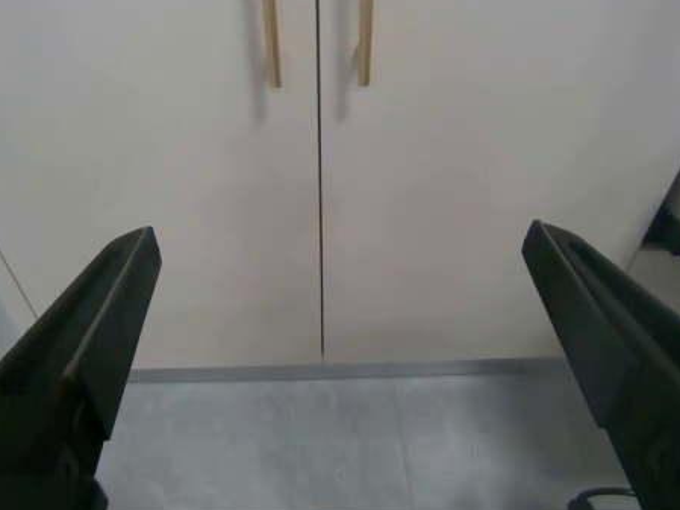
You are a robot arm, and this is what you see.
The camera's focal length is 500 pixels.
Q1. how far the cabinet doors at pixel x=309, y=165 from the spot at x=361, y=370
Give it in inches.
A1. 18.8 inches.

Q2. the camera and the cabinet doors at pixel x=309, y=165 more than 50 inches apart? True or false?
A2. False.

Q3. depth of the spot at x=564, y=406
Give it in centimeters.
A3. 86.3 centimeters.

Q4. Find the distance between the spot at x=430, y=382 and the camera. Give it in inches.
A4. 35.4 inches.

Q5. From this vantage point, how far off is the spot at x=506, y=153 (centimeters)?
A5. 53.7 centimeters.

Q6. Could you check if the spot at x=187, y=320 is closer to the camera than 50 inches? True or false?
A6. True.

